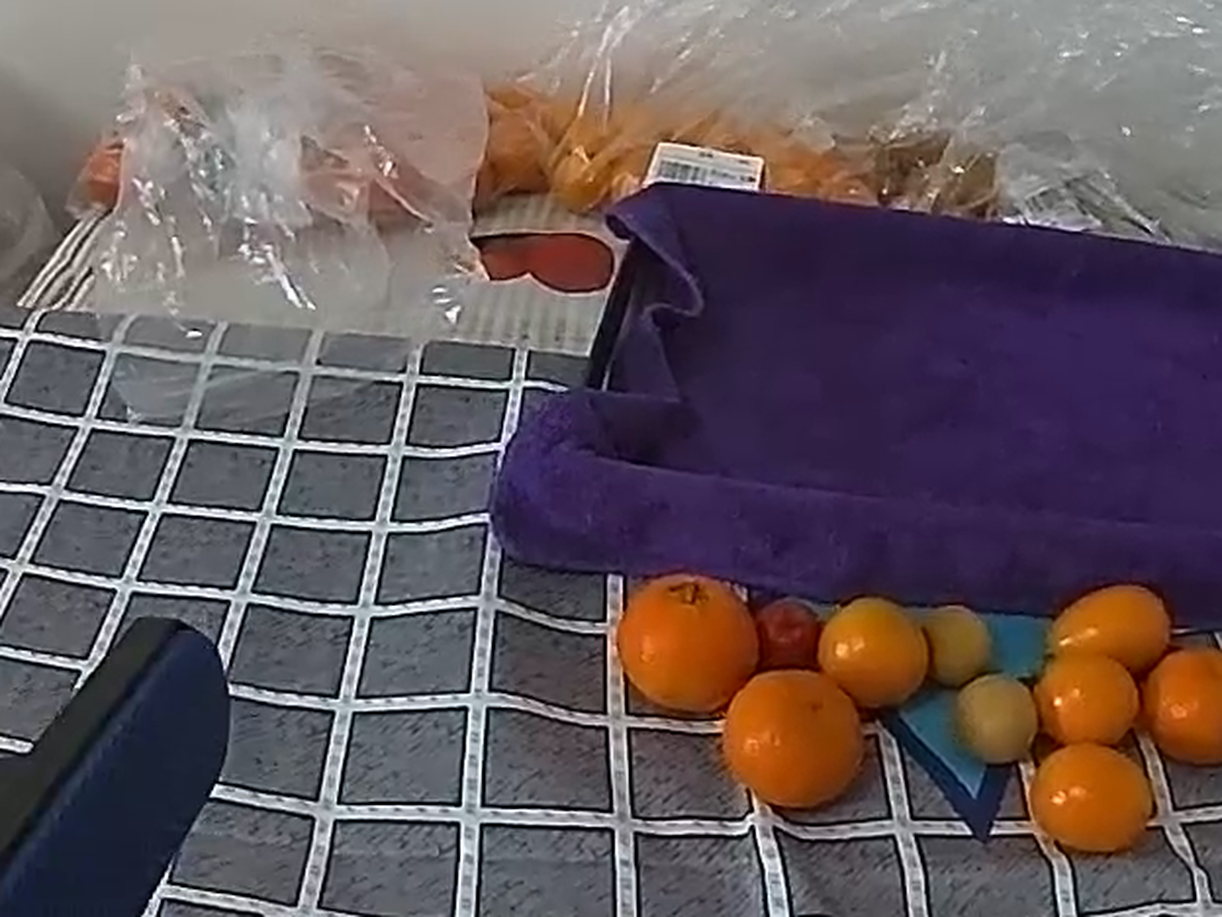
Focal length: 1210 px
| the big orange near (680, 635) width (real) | 4.2 centimeters |
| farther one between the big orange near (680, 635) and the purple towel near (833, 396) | the purple towel |
